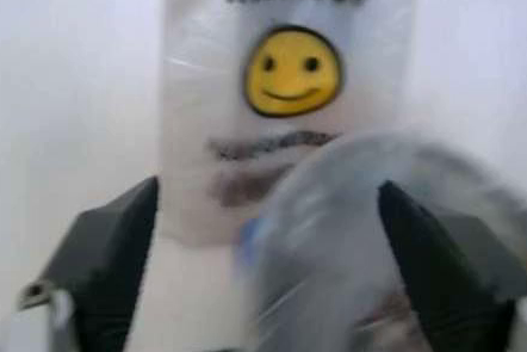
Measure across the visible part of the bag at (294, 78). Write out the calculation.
Actual size ≈ 31.0 cm
Edges: (161, 78), (402, 78)
Apparent size = 402 − 161 = 241 px
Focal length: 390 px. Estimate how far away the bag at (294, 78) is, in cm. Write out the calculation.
Depth = focal length × actual size ÷ apparent size = 390 × 31.0 ÷ 241 = 50.2 cm
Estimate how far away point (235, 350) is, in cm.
66.6
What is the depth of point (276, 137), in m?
0.51
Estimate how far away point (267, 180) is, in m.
0.53
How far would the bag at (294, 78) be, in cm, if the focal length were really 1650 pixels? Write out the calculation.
Depth = focal length × actual size ÷ apparent size = 1650 × 31.0 ÷ 241 = 212.2 cm
